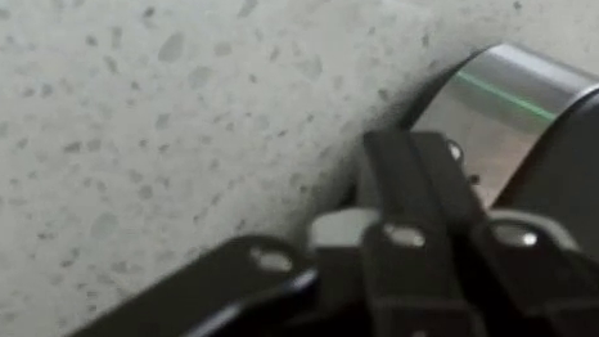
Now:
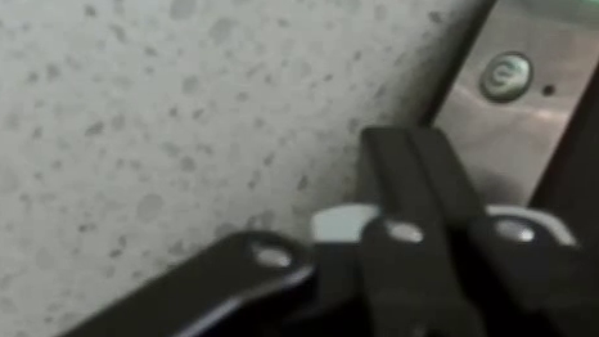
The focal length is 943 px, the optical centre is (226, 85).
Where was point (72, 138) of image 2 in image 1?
[51, 153]
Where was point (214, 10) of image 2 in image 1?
[196, 58]
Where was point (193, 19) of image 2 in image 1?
[177, 63]
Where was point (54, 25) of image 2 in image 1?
[58, 49]
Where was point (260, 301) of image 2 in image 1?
on the gripper
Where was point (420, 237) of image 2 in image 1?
on the gripper
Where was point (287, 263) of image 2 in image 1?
on the gripper
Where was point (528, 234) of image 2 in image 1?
on the gripper
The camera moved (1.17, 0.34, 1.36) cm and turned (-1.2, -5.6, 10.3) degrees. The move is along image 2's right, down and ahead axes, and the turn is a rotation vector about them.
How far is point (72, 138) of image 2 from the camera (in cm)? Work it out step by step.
In image 1: (51, 153)
Lens distortion: small
Without the rotation = (51, 153) rotated by (1.2, 5.6, -10.3) degrees = (158, 154)
Parallax in x = 158 - 72 = 86 px
Pixels from centre = 158 - 226 = -68 px
Depth = (focal length · move right - pixels from centre · move ahead) / parallax = (943 · 1.17 - (-68) · 1.36) / 86 = (1103.31 - (-92.48)) / 86 = 1195.79 / 86 = 13.9 cm
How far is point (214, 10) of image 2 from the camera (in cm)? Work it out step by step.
In image 1: (196, 58)
Lens distortion: small
Without the rotation = (196, 58) rotated by (1.2, 5.6, -10.3) degrees = (282, 36)
Parallax in x = 282 - 214 = 68 px
Pixels from centre = 282 - 226 = 56 px
Depth = (focal length · move right - pixels from centre · move ahead) / parallax = (943 · 1.17 - 56 · 1.36) / 68 = (1103.31 - 76.16) / 68 = 1027.15 / 68 = 15.1 cm
